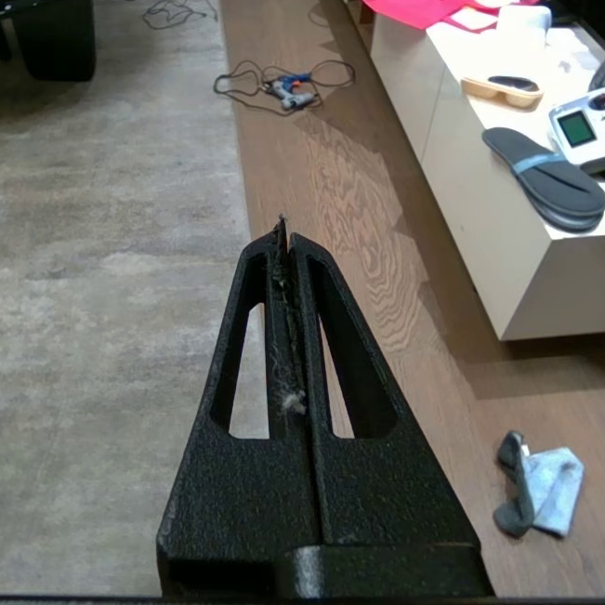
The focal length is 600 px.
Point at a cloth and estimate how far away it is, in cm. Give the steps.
Position in the image: (544, 472)
Opposite edges: (522, 535), (544, 452)
Size in pixels = √((544 - 522)² + (535 - 452)²) = 86 px
Physical size ≈ 15.4 cm
Distance from the camera = focal length × physical size / size in pixels = 600 × 15.4 / 86 = 107.4 cm
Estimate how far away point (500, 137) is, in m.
1.130
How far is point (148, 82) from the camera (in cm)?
204.8
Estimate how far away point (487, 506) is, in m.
1.096
